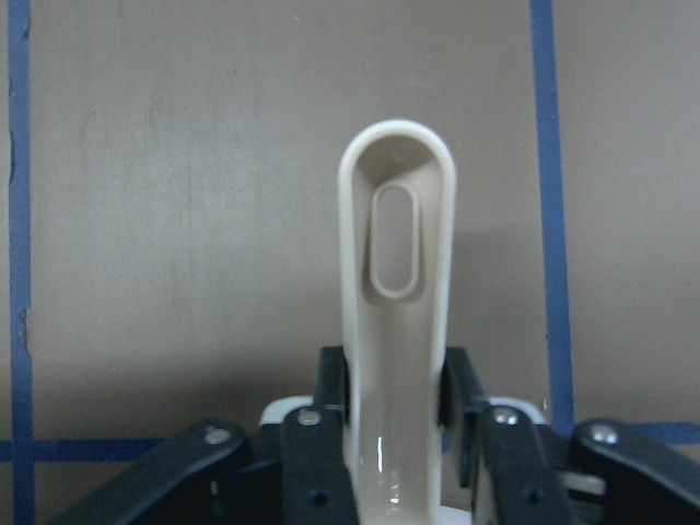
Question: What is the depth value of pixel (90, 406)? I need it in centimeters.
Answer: That's 22.5 cm.

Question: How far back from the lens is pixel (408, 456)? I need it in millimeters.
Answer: Maybe 162 mm.

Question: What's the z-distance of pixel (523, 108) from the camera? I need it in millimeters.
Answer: Roughly 226 mm.

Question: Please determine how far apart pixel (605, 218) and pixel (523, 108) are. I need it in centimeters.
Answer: Approximately 6.0 cm.

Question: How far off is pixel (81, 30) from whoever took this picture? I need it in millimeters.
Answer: 238 mm from the camera.

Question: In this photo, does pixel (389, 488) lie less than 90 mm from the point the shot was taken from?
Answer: No.

